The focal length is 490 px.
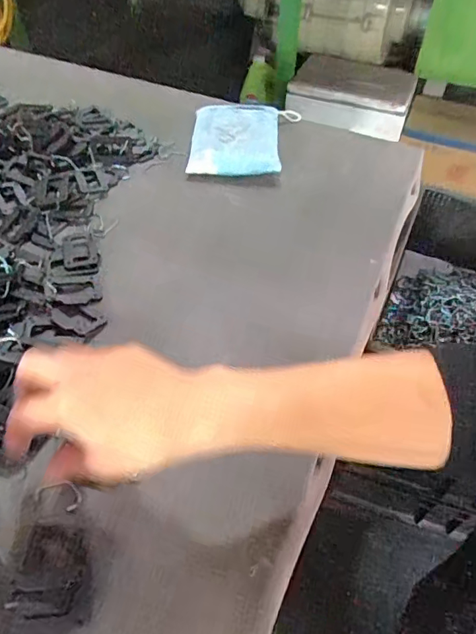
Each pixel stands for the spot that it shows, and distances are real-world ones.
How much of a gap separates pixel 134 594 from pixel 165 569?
2.2 centimetres

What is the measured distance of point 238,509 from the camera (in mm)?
347

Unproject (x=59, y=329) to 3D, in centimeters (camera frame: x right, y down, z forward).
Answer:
(-16.0, 1.1, 44.3)

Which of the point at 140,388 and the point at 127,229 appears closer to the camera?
the point at 140,388

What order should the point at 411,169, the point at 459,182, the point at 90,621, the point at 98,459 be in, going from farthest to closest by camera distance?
the point at 459,182 → the point at 411,169 → the point at 90,621 → the point at 98,459

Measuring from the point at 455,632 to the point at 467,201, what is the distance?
586 millimetres

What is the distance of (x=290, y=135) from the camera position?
66.8 centimetres

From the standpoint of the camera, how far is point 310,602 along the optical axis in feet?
1.50

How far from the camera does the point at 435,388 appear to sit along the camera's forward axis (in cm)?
28.7

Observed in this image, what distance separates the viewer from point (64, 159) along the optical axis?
0.62m

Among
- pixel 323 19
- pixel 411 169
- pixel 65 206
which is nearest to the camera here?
pixel 65 206

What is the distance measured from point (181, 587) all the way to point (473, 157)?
1786 mm

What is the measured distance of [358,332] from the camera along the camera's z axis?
19.06 inches

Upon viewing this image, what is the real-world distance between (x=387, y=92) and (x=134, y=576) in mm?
2068

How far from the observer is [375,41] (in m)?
2.16

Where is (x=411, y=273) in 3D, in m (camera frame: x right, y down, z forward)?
(0.274, -0.069, 0.770)

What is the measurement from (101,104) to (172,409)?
751mm

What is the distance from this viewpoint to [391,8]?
1.99 metres

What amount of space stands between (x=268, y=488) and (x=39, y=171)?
0.47 meters

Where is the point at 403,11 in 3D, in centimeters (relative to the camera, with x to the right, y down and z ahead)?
(74.0, -137.0, 212.0)

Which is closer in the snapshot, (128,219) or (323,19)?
(128,219)

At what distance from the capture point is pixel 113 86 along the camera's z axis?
822 mm

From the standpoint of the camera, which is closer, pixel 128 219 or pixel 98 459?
pixel 98 459
